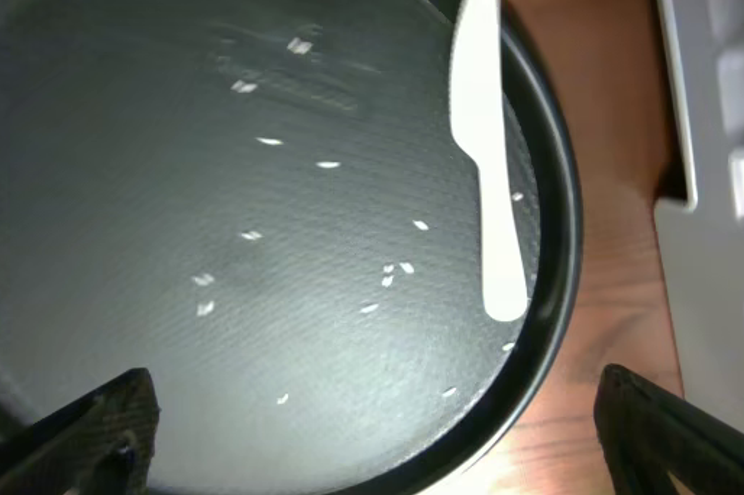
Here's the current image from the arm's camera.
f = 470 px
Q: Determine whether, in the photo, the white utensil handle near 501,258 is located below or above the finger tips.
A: above
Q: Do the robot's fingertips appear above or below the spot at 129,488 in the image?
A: above
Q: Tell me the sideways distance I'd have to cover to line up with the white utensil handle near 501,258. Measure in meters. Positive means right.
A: +0.067
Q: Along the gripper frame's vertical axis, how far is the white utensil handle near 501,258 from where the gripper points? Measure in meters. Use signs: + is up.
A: -0.046
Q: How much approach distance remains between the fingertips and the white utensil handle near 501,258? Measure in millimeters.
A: 155
